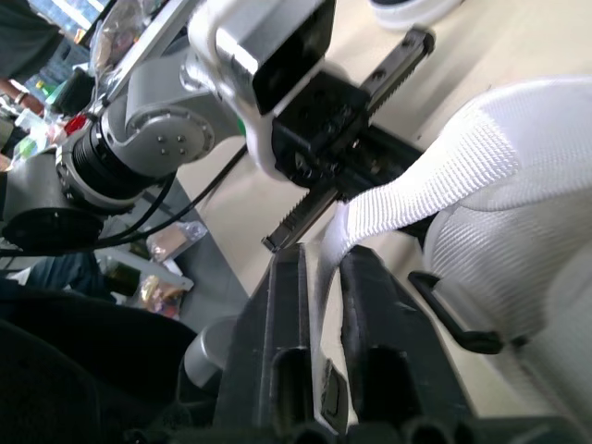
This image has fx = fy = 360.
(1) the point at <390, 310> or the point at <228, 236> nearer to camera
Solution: the point at <390, 310>
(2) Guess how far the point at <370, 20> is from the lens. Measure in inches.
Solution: 11.8 inches
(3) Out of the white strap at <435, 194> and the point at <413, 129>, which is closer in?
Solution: the white strap at <435, 194>
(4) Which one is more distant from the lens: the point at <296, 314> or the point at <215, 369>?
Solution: the point at <215, 369>
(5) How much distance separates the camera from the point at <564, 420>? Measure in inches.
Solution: 2.1 inches
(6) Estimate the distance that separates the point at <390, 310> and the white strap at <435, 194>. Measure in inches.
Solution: 1.2 inches
